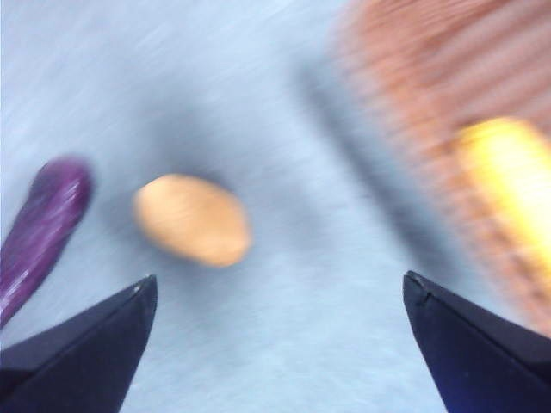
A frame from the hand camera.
fingertips to the eggplant along approach axis (m): 0.150
the potato forward separation from the gripper tips along the gripper's pointing direction (m): 0.146
the eggplant left-right offset from the fingertips (m; use signs: + is right): -0.175
